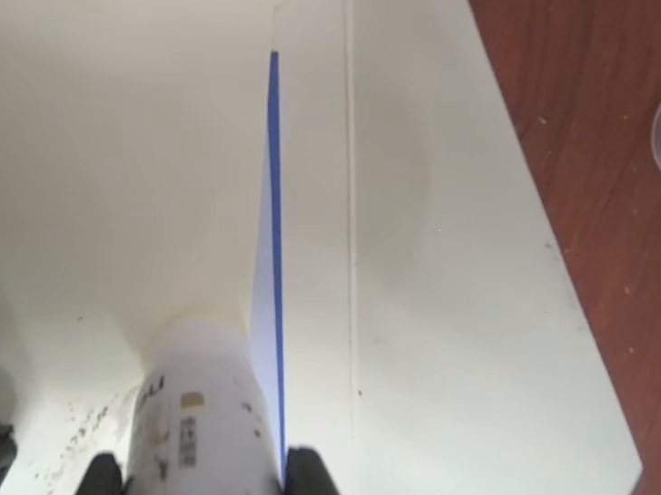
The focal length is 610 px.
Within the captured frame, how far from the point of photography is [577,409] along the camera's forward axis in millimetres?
191

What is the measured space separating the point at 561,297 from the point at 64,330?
125mm

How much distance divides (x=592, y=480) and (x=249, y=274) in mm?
121

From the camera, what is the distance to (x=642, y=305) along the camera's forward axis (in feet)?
0.626

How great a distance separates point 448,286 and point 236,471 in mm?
86

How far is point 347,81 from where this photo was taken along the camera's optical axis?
0.135 meters

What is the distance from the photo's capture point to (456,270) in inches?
6.34

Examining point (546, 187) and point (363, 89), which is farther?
point (546, 187)

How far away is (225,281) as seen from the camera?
0.136 m

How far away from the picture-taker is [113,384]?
0.132 m

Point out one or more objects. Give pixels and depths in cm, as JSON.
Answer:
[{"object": "envelope", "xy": [122, 125], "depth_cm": 11.7}, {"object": "letter", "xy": [273, 190], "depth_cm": 13.5}]

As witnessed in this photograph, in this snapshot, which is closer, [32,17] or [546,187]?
[32,17]

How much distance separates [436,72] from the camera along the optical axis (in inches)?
5.64

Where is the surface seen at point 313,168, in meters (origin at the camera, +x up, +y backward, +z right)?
(0.017, -0.137, -0.005)

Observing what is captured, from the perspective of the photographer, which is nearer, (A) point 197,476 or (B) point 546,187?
(A) point 197,476

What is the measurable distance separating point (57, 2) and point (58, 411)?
3.18 inches

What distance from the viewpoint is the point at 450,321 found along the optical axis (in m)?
0.165

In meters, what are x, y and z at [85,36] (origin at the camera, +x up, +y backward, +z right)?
(0.038, -0.109, -0.048)
